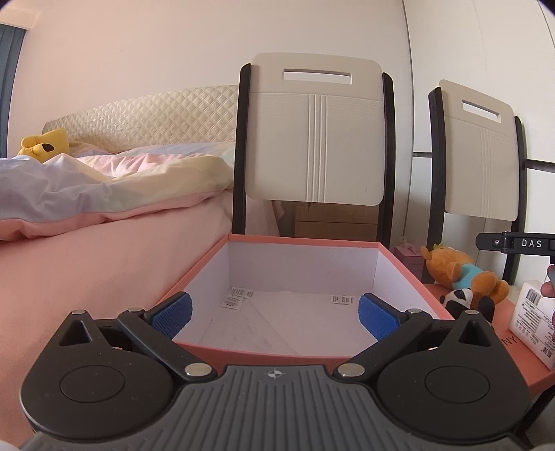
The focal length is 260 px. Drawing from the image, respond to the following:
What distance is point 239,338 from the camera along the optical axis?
361 millimetres

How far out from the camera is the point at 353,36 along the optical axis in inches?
43.87

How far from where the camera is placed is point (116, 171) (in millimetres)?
591

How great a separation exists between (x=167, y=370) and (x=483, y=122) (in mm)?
749

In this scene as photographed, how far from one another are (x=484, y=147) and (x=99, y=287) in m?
0.774

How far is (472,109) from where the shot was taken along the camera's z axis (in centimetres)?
45.9

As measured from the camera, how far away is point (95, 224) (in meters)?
0.306

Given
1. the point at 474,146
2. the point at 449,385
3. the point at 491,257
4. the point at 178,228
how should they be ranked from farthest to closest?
the point at 491,257
the point at 474,146
the point at 178,228
the point at 449,385

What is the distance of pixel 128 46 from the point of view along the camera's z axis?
3.820 feet

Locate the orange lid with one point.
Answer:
(513,350)

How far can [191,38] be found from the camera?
45.60 inches

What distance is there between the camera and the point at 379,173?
49.6 cm

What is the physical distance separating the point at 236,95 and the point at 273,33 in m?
0.460

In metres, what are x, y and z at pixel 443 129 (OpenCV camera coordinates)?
(0.381, -0.232, 0.460)

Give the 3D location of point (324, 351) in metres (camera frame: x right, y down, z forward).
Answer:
(0.072, 0.169, 0.338)

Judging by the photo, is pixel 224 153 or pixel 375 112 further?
pixel 224 153

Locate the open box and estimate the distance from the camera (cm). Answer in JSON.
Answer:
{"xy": [409, 274], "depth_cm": 32.5}

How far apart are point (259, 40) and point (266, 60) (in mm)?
976
